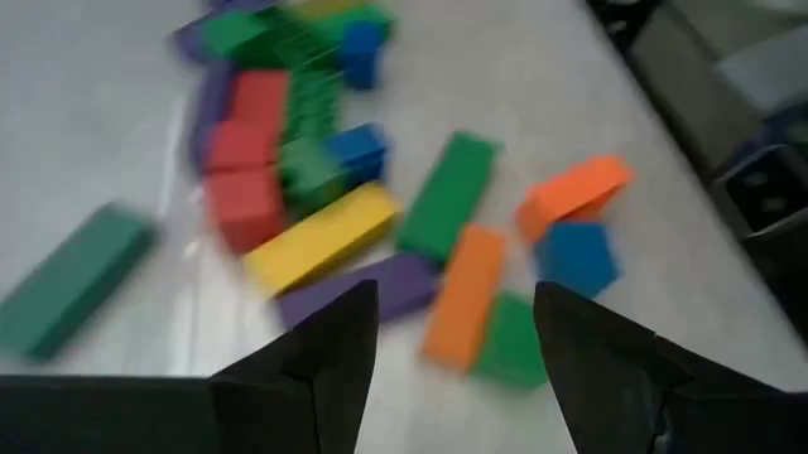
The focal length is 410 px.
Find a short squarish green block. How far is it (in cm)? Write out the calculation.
Pixel: (509, 363)
Edge pixels: (507, 383), (529, 305)
Span in the image = √((529 − 507)² + (383 − 305)²) = 81 px
Real span ≈ 3.6 cm
Distance = focal length × real span / span in the image = 410 × 3.6 / 81 = 18.2 cm
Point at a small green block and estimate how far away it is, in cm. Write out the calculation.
Pixel: (312, 174)
Edge pixels: (293, 142), (324, 205)
Span in the image = √((324 − 293)² + (205 − 142)²) = 70 px
Real span ≈ 3.6 cm
Distance = focal length × real span / span in the image = 410 × 3.6 / 70 = 21.1 cm
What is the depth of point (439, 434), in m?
0.174
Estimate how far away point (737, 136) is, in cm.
25.9
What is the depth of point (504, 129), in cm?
28.4
